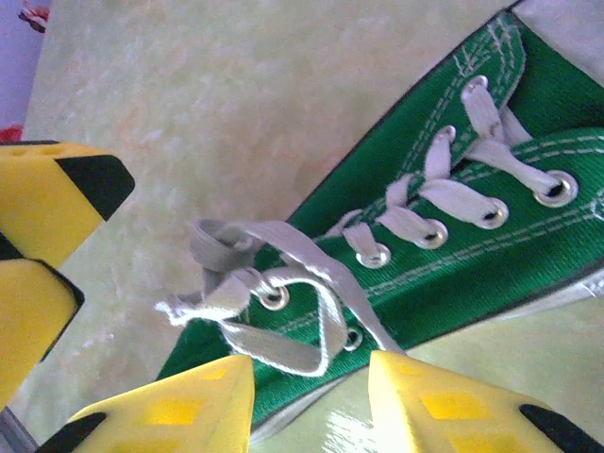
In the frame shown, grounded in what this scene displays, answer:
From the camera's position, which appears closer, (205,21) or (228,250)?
(228,250)

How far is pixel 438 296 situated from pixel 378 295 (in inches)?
0.70

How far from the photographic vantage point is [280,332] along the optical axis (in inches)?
4.77

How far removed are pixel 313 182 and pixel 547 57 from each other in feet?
0.36

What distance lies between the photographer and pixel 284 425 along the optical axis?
173mm

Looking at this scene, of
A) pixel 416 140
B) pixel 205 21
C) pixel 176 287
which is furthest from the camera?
pixel 205 21

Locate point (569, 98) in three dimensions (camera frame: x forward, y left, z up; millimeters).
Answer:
(94, -68, 33)

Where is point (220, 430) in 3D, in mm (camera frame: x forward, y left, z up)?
(62, 14, -35)

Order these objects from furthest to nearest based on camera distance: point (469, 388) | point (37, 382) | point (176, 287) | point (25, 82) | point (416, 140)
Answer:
point (25, 82), point (37, 382), point (176, 287), point (416, 140), point (469, 388)

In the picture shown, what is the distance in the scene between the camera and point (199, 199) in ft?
0.77

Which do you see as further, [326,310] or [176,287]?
[176,287]

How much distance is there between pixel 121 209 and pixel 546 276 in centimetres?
28.6

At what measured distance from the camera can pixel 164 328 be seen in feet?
0.78

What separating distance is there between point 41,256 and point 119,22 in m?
0.29

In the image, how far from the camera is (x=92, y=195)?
0.15m

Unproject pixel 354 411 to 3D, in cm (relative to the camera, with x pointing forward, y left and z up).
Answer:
(15.6, -2.1, -7.9)

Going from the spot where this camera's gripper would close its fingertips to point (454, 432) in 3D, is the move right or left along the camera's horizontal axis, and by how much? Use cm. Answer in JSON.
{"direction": "right", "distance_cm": 2.2}

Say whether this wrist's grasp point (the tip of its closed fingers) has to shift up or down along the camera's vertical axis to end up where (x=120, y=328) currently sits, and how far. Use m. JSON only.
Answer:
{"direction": "down", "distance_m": 0.038}

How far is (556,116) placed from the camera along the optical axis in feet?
0.31

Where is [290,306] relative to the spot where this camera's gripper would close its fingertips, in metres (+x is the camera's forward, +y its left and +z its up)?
(0.025, 0.006, 0.011)

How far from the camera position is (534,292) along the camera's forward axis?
0.337 ft

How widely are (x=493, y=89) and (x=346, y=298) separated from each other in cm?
7.5

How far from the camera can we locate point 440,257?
4.19 inches

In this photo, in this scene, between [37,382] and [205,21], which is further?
[37,382]

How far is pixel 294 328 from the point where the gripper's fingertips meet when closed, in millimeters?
27

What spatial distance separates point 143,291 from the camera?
256mm

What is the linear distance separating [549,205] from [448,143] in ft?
0.11
